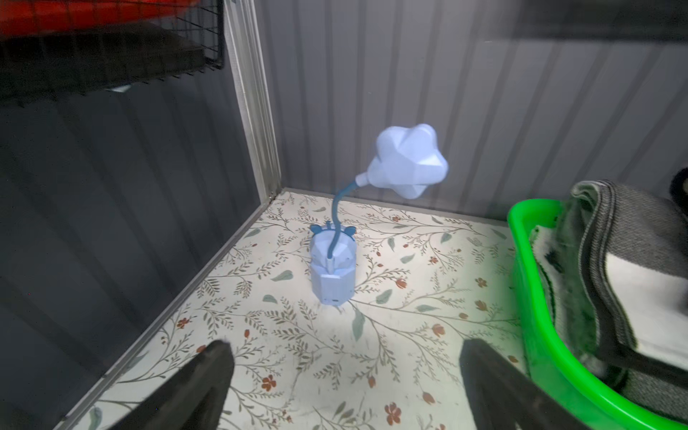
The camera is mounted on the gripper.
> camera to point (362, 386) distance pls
approx. 0.248 m
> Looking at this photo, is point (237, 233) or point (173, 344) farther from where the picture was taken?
point (237, 233)
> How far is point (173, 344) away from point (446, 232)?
approx. 0.426 m
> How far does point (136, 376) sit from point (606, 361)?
approx. 0.426 m
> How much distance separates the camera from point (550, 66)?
approx. 0.345 m
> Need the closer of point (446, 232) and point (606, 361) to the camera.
point (606, 361)
